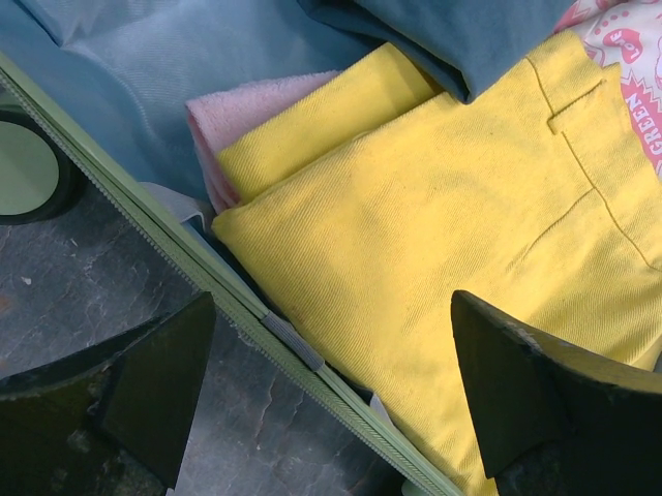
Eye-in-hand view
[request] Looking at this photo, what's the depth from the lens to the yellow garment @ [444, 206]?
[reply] Approximately 227 mm.
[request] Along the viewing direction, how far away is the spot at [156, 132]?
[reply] Approximately 245 mm.
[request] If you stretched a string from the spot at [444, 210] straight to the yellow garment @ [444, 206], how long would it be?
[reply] Approximately 2 mm.
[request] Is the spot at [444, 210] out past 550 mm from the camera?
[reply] No.
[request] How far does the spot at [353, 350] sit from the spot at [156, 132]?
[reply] Approximately 176 mm.
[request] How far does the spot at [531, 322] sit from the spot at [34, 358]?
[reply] Approximately 306 mm.
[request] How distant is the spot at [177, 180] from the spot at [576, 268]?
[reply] Approximately 266 mm.
